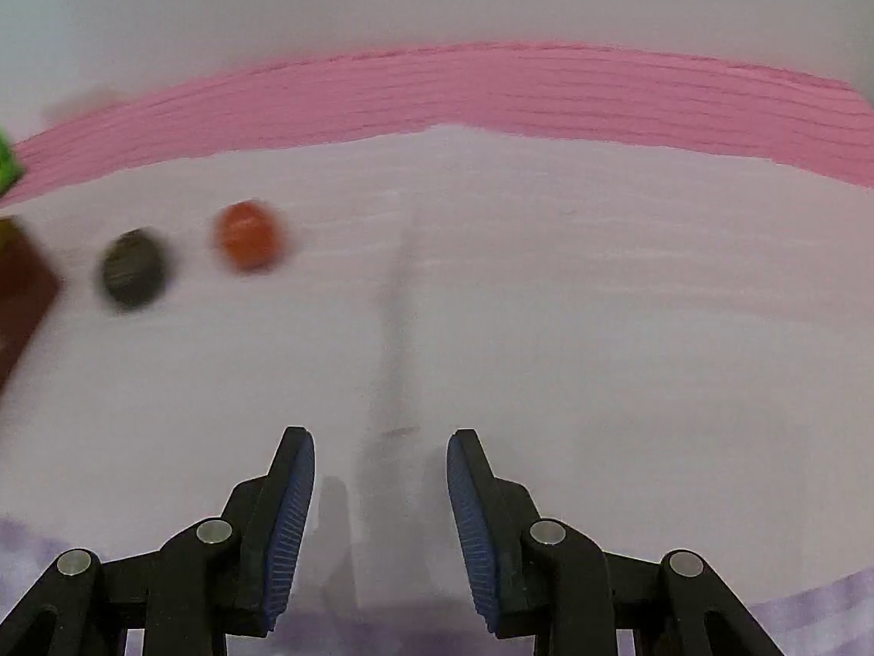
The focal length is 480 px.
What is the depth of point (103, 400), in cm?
18.1
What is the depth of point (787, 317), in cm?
15.6
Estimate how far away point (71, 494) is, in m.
0.153
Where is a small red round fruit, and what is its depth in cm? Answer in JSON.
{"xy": [248, 236], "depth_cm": 20.2}
